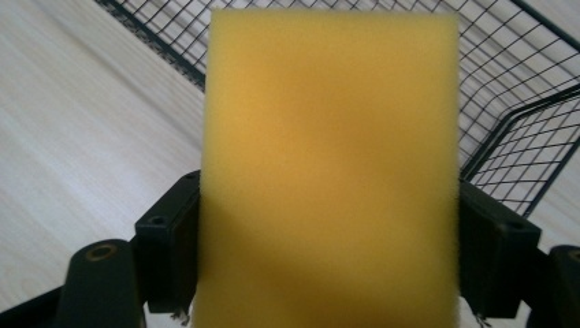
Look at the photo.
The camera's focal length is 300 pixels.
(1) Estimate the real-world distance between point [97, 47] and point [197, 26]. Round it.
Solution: about 8 cm
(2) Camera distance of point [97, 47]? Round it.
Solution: about 23 cm
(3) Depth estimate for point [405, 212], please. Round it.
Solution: about 7 cm
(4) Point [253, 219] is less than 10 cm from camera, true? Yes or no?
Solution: yes
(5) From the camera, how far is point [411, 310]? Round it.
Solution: about 7 cm
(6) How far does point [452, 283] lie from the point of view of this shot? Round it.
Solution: about 8 cm
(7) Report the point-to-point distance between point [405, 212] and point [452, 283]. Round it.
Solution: about 2 cm
